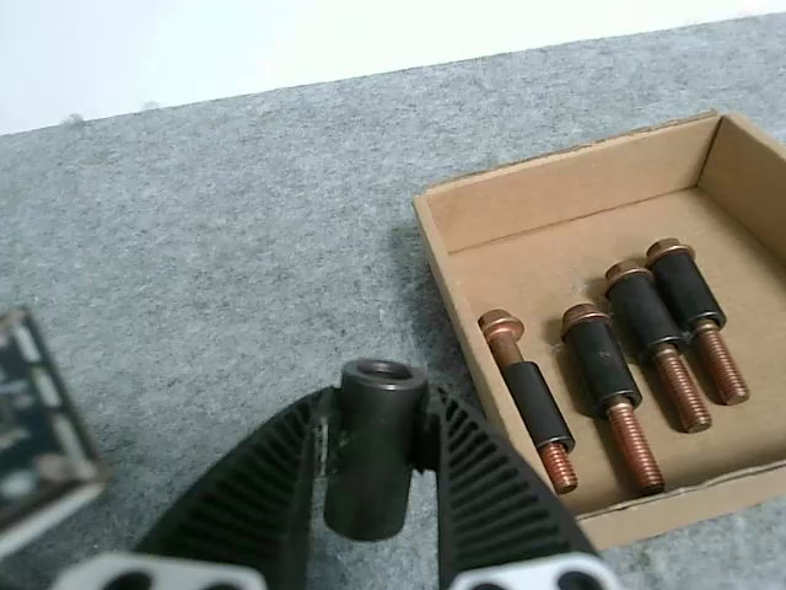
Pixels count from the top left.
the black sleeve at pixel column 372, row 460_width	0.9 in
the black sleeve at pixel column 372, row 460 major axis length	1.6 in
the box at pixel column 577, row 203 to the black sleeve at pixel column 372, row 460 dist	7.5 in
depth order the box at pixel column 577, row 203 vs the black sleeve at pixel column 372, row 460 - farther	the box
